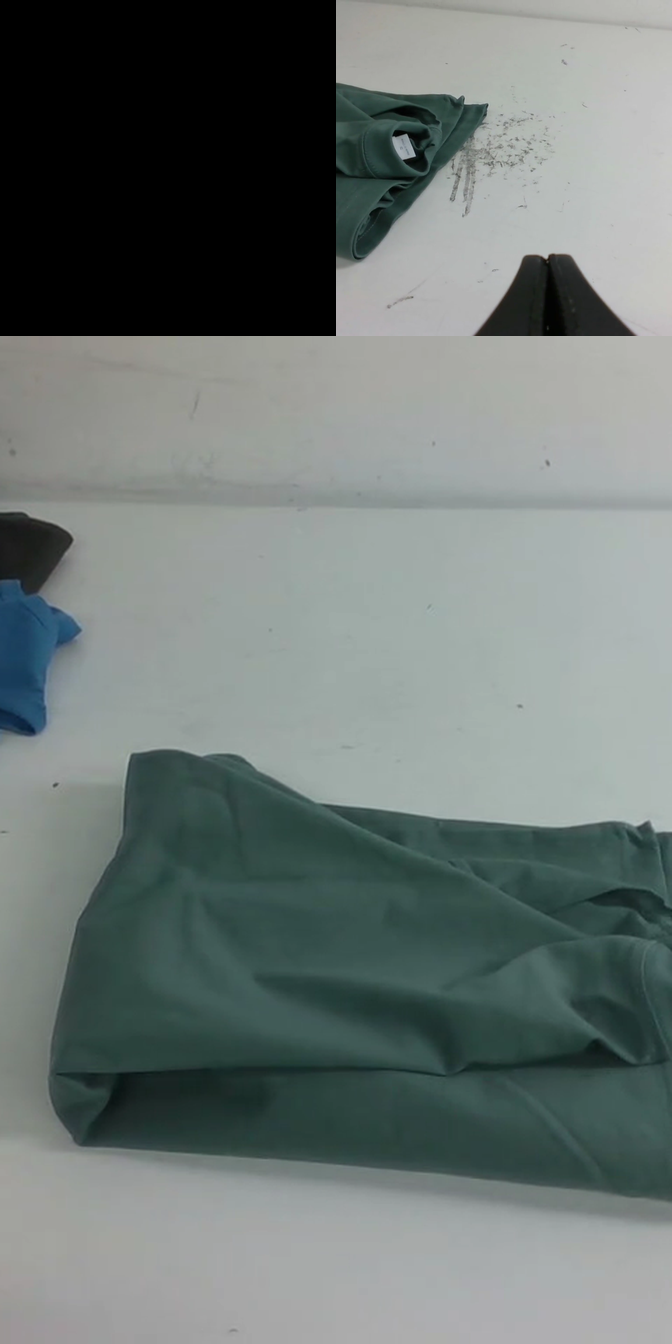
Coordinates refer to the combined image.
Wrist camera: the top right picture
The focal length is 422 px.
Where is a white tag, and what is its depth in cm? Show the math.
Location: (403, 146)
Endpoints: (399, 134), (408, 160)
Size in pixels = sqrt((408 - 399)^2 + (160 - 134)^2) = 28 px
Real size ≈ 2.2 cm
Depth = focal length * real size / size in pixels = 422 * 2.2 / 28 = 33.2 cm
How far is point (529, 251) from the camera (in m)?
0.312
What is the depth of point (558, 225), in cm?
33.6
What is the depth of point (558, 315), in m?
0.089
